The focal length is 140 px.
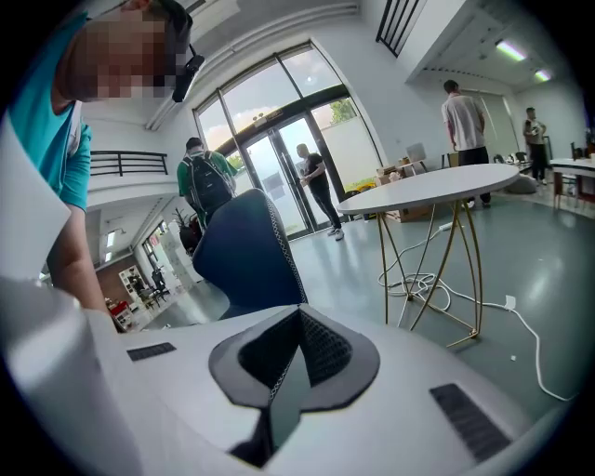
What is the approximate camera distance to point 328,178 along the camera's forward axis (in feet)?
8.569

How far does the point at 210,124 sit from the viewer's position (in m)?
2.601

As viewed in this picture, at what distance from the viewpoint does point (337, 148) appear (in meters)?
2.407

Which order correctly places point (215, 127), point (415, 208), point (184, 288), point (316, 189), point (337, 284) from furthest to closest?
point (184, 288) → point (215, 127) → point (316, 189) → point (415, 208) → point (337, 284)

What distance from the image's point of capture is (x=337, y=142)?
93.47 inches

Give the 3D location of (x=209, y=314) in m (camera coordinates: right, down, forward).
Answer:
(-1.075, 0.931, 1.362)

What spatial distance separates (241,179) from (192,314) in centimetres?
274.2

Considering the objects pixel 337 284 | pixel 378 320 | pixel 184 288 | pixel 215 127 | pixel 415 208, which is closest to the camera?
pixel 378 320

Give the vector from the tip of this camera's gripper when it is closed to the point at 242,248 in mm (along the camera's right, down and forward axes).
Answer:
(-172, -14, 304)

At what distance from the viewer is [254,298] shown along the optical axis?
0.449 meters

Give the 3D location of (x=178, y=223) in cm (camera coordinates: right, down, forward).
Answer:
(-271.5, -27.8, 255.2)

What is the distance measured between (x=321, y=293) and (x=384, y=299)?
0.496 m

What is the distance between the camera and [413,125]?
172.2 cm

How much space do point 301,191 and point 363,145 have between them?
1545mm

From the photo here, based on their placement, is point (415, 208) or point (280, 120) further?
point (280, 120)

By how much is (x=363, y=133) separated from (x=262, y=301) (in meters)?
3.139

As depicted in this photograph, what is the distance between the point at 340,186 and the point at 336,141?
2.925ft

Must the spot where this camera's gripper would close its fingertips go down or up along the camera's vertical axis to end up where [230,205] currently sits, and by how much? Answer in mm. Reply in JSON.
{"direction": "up", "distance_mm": 156}

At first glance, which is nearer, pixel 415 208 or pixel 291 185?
pixel 415 208

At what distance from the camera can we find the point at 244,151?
268.3 cm

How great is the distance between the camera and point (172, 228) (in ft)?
9.105

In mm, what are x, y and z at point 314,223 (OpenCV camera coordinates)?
(295, -261, 2916)

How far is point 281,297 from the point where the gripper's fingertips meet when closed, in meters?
0.332

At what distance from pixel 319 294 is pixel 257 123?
130.31 inches

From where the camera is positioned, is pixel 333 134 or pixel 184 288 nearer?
pixel 333 134

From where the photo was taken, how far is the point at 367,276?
103.8 centimetres

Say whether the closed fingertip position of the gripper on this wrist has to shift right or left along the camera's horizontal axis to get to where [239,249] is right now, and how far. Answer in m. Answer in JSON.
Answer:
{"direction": "left", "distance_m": 0.184}
